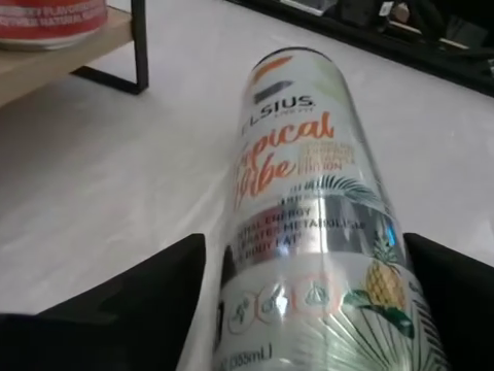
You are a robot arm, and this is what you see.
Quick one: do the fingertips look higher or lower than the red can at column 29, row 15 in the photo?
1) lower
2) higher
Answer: 1)
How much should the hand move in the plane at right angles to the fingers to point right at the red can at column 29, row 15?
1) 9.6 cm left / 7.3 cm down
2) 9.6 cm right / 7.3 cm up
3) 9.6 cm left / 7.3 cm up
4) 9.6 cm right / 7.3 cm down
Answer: 3)
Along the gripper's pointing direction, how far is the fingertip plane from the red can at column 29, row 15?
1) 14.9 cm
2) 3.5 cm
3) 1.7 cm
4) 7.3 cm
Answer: 2)
